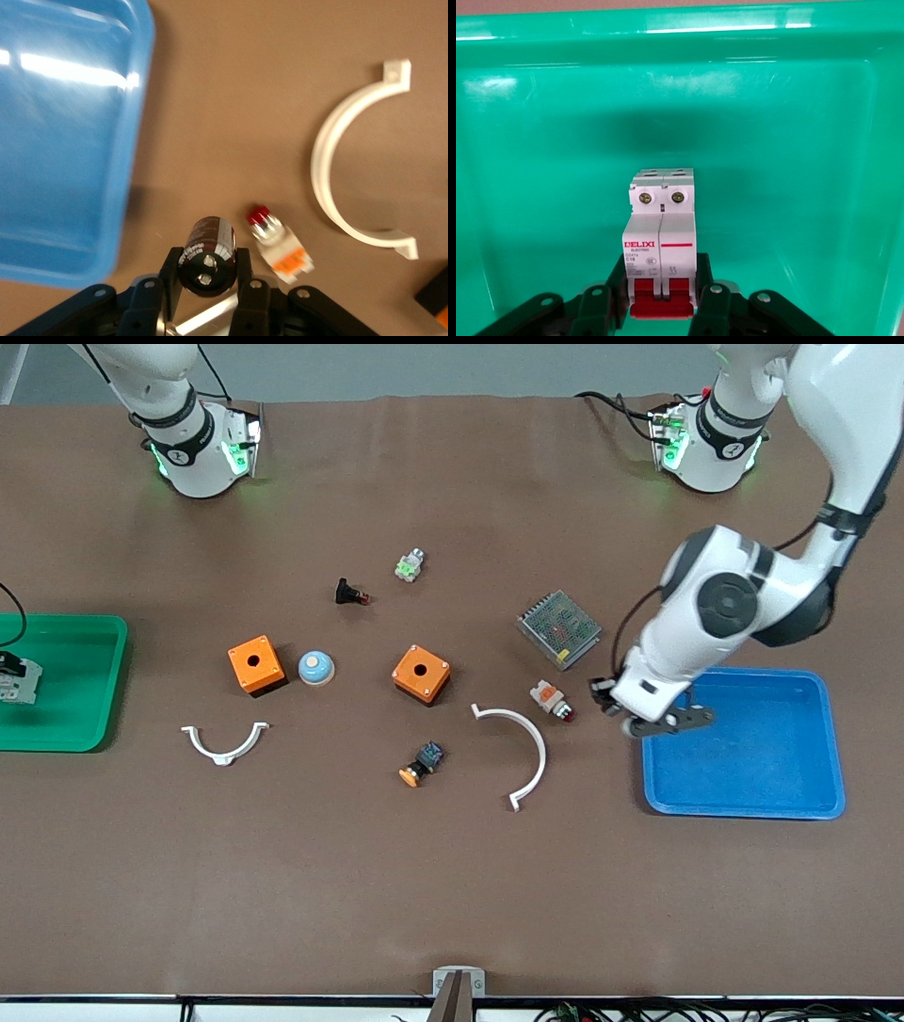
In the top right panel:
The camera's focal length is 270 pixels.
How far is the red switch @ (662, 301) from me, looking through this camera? 0.135 meters
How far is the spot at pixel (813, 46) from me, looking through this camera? 0.149 meters
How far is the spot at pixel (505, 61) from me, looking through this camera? 0.167 meters
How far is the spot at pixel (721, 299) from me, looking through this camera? 0.109 meters
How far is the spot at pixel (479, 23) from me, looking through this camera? 0.139 meters
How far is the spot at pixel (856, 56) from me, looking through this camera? 0.157 meters
